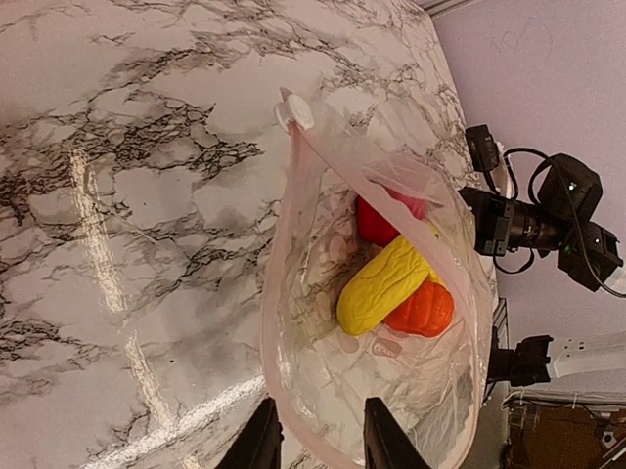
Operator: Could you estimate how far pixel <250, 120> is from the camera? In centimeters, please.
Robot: ~26.1 centimeters
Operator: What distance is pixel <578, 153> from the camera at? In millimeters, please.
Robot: ~525 millimeters
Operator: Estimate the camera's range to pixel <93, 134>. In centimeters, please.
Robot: ~17.2 centimeters
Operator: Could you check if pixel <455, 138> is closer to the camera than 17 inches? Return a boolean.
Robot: false
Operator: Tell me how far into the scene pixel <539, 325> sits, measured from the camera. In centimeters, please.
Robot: ~67.8 centimeters
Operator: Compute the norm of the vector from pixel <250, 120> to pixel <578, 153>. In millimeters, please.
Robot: ~658 millimeters
